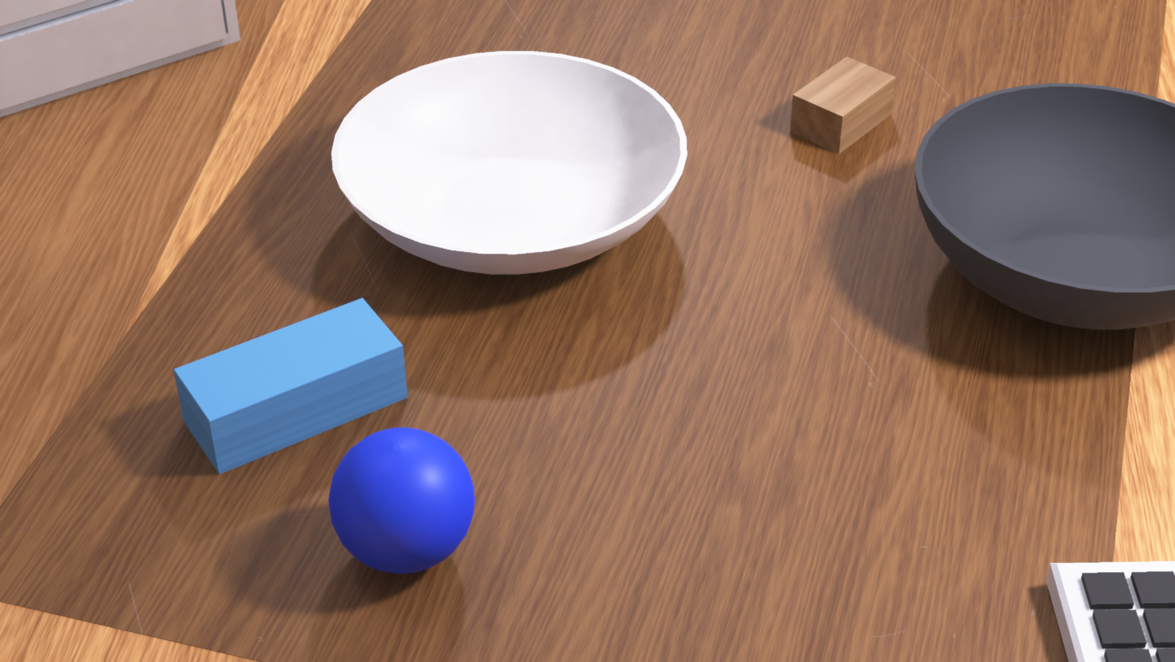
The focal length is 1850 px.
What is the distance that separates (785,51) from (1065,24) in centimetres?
16.3

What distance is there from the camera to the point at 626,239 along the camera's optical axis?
35.37 inches

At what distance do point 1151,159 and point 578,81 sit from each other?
0.29 metres

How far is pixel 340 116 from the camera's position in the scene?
982 millimetres

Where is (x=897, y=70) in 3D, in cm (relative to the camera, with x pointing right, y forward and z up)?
(16.9, 101.3, 14.2)

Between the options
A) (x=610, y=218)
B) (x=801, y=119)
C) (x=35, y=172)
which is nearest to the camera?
(x=610, y=218)

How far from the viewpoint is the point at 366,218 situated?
85.0 cm

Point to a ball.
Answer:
[401,501]

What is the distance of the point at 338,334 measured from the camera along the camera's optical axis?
0.80m

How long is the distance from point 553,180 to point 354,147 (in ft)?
0.33

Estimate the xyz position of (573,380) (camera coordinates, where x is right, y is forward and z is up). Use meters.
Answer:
(-0.006, 0.821, -0.022)

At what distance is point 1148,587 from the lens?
70.4cm

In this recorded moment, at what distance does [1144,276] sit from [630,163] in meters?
0.25

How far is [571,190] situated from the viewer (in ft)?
3.03

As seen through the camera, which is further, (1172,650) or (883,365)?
(883,365)

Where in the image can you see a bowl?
(1057, 201)

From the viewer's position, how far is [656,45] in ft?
3.39

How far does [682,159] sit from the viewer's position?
0.88m

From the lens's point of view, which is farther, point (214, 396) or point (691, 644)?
point (214, 396)
